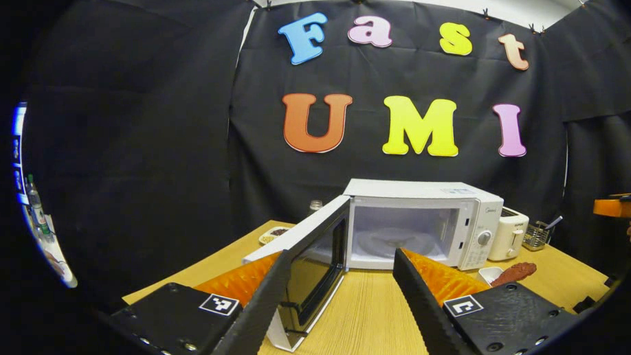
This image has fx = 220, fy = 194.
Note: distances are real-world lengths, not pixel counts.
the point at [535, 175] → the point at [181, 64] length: 1.69 m
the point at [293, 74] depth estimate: 0.93 m
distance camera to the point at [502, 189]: 0.72 m
